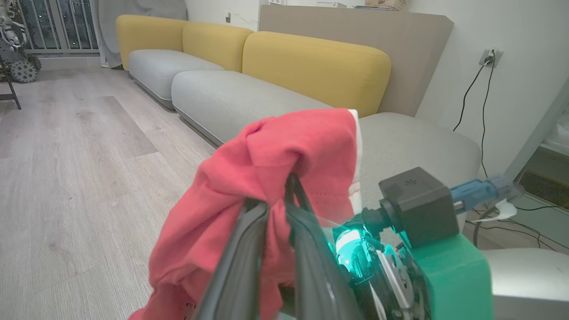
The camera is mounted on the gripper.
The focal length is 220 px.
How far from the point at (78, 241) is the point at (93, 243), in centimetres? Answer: ~5.2 cm
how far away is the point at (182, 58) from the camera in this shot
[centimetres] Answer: ~191.1 cm
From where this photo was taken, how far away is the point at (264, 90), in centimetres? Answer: ~128.1 cm
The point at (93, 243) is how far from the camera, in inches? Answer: ~27.3 in
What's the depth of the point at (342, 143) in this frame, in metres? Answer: ~0.096 m
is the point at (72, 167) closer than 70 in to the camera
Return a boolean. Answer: true
